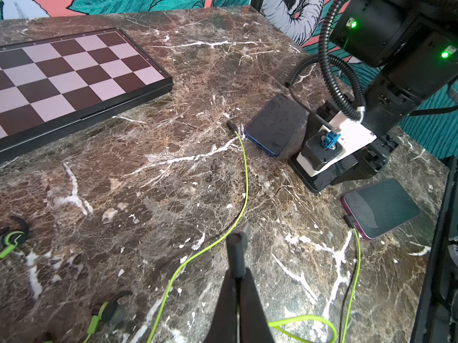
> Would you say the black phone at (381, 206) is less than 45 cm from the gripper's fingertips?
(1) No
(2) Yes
2
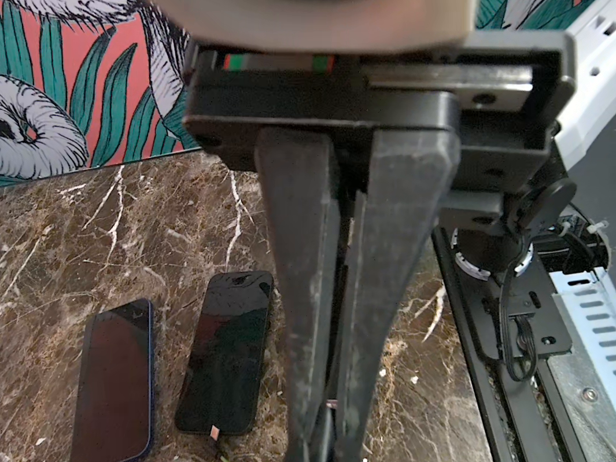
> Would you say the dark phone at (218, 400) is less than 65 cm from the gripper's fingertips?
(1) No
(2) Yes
2
